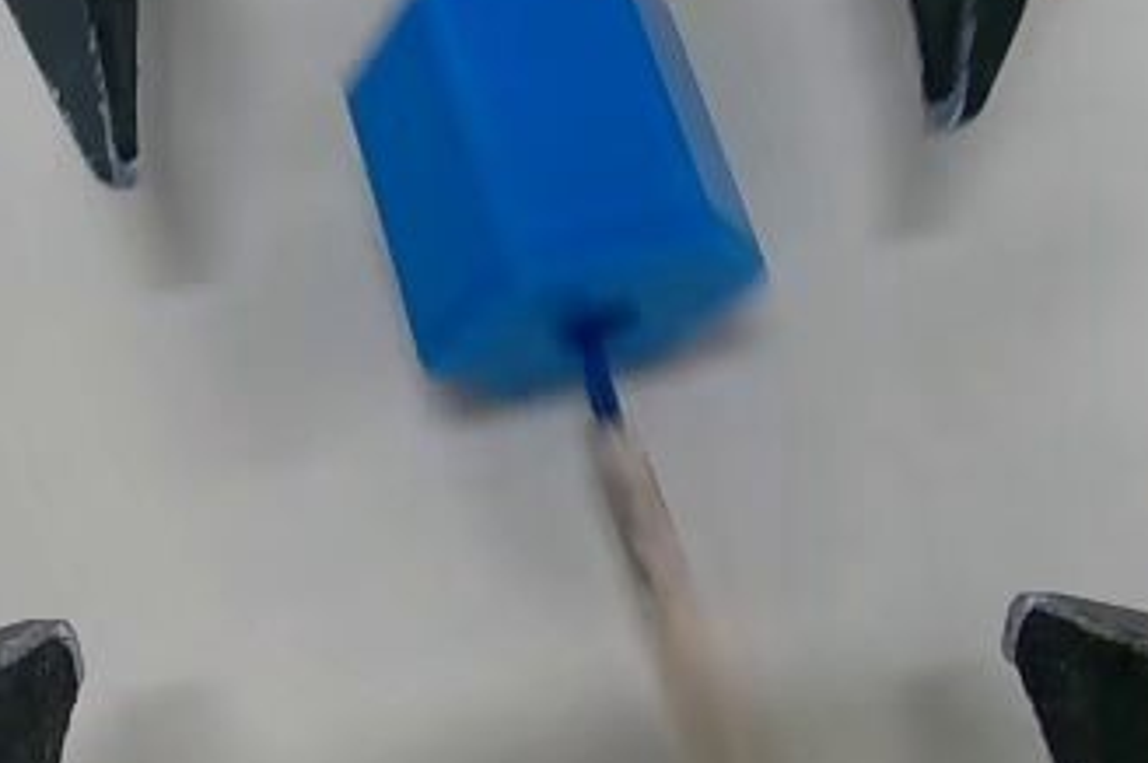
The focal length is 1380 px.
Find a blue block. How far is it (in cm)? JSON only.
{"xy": [544, 159], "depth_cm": 11.6}
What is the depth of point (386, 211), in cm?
12.9
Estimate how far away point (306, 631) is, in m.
0.13
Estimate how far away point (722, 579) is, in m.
0.13
